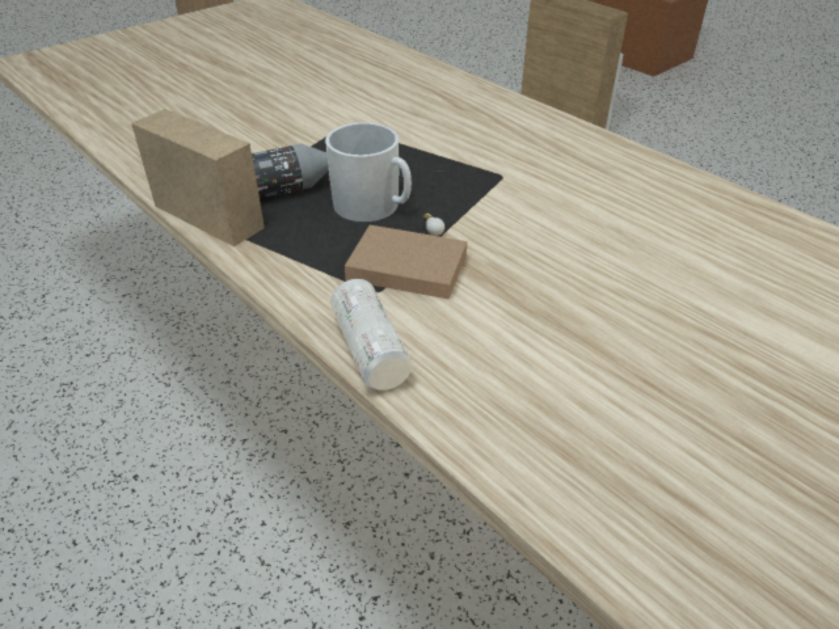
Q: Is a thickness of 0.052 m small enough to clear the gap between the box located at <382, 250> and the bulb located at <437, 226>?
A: No.
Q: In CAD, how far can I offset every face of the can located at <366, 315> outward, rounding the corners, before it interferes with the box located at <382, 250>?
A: 0.041 m.
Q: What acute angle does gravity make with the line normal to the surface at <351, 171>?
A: 89°.
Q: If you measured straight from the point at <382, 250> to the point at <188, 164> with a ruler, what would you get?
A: 0.268 m.
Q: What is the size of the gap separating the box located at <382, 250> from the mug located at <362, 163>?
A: 0.042 m.
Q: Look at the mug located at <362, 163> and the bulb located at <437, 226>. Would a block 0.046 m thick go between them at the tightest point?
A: No.
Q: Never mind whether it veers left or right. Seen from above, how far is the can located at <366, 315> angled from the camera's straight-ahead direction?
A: 21°.
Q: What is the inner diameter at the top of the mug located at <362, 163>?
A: 0.089 m.
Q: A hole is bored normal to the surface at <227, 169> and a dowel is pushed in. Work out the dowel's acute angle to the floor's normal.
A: 90°.
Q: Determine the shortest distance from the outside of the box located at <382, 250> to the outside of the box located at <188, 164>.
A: 0.147 m.
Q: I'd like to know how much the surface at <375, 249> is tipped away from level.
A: 0°.
